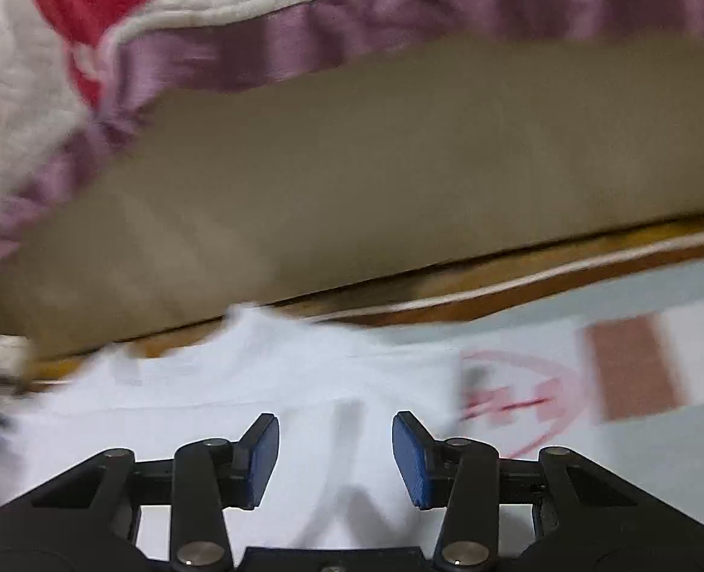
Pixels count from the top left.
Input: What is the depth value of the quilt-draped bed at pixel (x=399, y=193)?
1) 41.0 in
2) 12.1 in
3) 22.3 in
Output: 2
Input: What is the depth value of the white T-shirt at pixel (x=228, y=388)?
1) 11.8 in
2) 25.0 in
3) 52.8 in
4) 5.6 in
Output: 1
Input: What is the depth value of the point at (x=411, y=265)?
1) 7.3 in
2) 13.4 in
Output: 2
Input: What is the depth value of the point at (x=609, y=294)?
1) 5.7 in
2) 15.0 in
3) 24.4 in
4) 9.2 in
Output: 4
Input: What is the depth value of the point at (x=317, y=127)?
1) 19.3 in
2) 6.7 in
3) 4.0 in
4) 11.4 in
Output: 4
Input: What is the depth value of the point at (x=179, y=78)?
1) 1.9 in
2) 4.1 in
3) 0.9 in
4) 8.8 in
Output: 4
